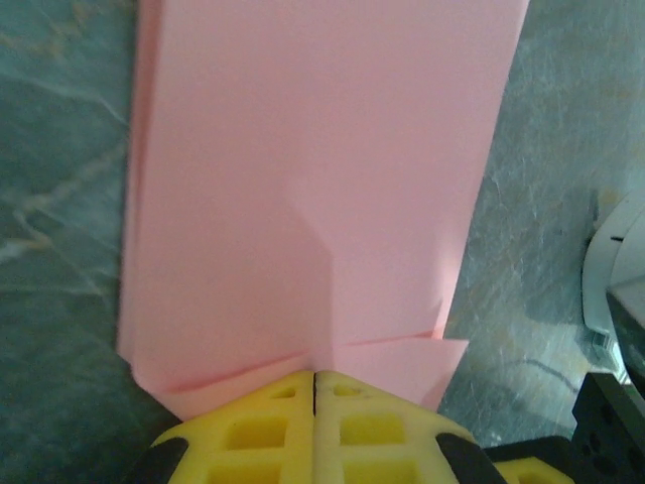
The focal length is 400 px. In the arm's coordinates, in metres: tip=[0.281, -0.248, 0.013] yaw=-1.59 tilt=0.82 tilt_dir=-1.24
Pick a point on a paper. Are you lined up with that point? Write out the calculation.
Paper: at (312, 136)
Going straight down, the gripper lands at: (314, 385)
Error right in the picture ≈ 0.001 m
Error up in the picture ≈ 0.058 m
Picture right, in the arm's axes = (cos(yaw), sin(yaw)) = (cos(-1.59), sin(-1.59)) = (-0.019, -1.000)
Picture up, in the arm's axes = (-sin(yaw), cos(yaw)) = (1.000, -0.019)
Move = error right × picture right + error up × picture up = 0.001 × (-0.019, -1.000) + 0.058 × (1.000, -0.019) = (0.058, -0.002) m
New position = tip + move = (0.281, -0.248) + (0.058, -0.002) = (0.339, -0.250) m
Distance to move = √(0.058² + (-0.002)²) = 0.058 m
Lined up (within 0.02 m)? 0.058 ≥ 0.02, so no
